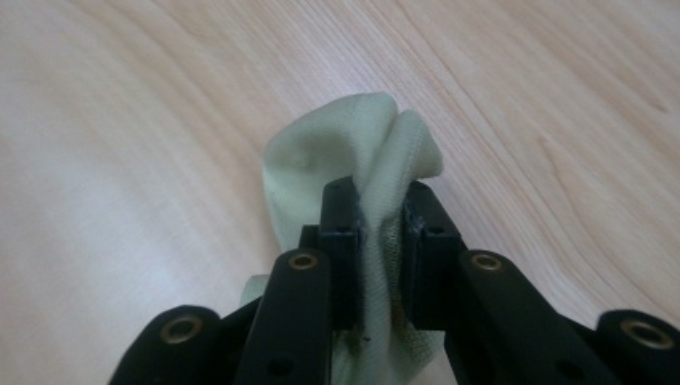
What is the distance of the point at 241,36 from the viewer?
6.16 inches

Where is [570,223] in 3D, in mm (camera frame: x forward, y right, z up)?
(141, 94, -13)

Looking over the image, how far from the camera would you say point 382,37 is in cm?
16.0

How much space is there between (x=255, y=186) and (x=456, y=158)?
0.083 metres

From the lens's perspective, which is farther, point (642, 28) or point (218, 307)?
point (642, 28)

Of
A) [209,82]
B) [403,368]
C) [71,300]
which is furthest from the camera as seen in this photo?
[209,82]

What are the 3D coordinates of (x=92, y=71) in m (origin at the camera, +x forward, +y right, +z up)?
(0.148, -0.106, 0.052)

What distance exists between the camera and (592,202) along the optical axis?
14.4 cm

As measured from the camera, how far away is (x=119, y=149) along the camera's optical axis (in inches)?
5.48

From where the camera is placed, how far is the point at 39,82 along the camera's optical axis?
145 mm

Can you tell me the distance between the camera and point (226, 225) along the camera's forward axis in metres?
0.134

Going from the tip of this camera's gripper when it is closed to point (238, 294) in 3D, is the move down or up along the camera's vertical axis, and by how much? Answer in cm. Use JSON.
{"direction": "down", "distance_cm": 3.1}

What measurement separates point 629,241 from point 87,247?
21.2 cm

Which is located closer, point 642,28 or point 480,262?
point 480,262

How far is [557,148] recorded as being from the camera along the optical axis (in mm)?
150

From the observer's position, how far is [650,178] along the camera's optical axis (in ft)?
0.488

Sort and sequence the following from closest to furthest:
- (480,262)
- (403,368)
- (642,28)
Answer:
(480,262)
(403,368)
(642,28)

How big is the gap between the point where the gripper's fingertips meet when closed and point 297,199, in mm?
24

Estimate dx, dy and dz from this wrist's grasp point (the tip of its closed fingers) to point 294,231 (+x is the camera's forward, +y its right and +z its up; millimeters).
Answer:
(3, -24, -7)

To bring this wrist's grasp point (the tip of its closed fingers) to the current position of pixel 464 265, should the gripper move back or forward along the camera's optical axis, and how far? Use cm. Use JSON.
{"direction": "back", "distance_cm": 4.3}

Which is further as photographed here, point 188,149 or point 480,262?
point 188,149

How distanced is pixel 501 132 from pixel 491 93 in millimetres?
19

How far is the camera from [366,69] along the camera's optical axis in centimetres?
15.5

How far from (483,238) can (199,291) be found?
110mm

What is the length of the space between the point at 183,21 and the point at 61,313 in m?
0.128

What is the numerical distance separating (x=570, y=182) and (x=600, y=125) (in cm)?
3.3

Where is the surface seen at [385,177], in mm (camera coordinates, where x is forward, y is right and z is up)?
(94, 12, 4)
